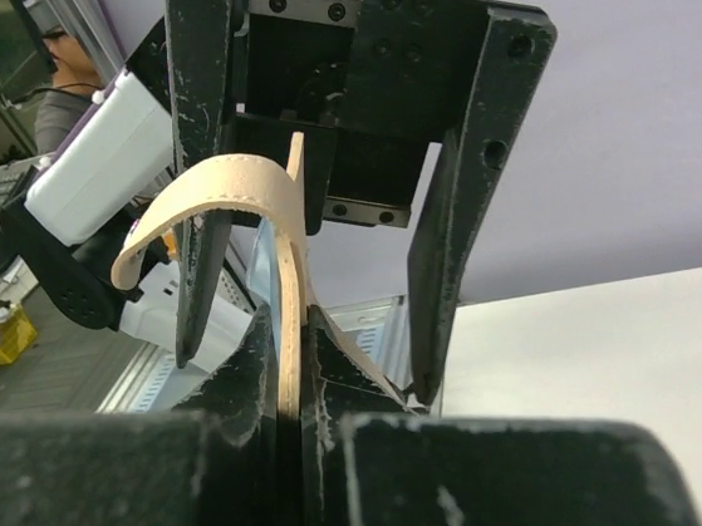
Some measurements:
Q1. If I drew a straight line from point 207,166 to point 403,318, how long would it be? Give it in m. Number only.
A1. 0.660

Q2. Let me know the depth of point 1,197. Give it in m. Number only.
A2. 0.627

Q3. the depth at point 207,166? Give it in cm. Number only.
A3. 12.0

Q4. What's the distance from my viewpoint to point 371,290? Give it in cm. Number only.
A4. 82.1

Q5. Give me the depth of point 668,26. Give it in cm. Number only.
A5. 53.9

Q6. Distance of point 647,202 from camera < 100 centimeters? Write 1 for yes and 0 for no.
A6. 1

